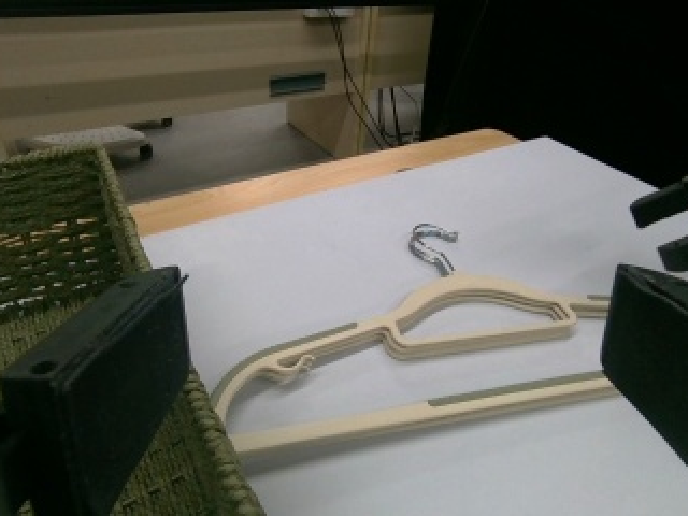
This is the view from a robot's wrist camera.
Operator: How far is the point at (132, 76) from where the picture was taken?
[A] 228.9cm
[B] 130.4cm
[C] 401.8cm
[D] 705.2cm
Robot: B
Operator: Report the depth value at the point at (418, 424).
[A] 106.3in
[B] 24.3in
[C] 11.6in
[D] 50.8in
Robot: C
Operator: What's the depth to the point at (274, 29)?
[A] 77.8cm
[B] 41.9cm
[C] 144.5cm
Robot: C
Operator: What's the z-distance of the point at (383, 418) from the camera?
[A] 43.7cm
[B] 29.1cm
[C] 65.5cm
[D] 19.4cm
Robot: B
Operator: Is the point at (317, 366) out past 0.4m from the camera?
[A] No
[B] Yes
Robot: A
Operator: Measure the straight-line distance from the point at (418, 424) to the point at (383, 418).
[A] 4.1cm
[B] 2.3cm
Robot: B
